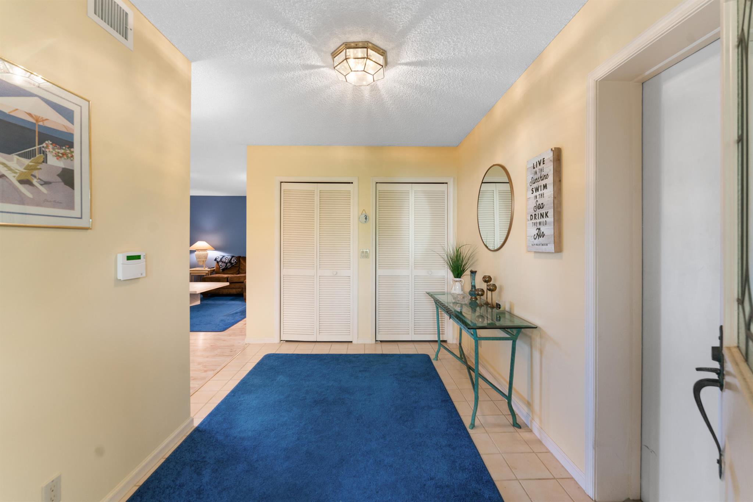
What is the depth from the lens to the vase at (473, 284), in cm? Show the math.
Edges: (472, 269), (472, 299)
True span parallel to the image plane ≈ 28.4 cm
Apparent span = 299 - 269 = 30 px
Focal length ≈ 290 px
Depth = focal length * true span / apparent span = 290 * 28.4 / 30 = 274.5 cm
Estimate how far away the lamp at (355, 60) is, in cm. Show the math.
Edges: (333, 63), (386, 63)
True span parallel to the image plane ≈ 35.1 cm
Apparent span = 386 - 333 = 53 px
Depth = focal length * true span / apparent span = 290 * 35.1 / 53 = 192.1 cm
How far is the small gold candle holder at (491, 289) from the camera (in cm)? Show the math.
Edges: (491, 283), (491, 307)
True span parallel to the image plane ≈ 21.0 cm
Apparent span = 307 - 283 = 24 px
Depth = focal length * true span / apparent span = 290 * 21.0 / 24 = 253.8 cm
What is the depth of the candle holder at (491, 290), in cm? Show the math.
Edges: (491, 283), (490, 307)
True span parallel to the image plane ≈ 20.9 cm
Apparent span = sqrt((491 - 490)^2 + (307 - 283)^2) = 24 px
Depth = focal length * true span / apparent span = 290 * 20.9 / 24 = 252.5 cm
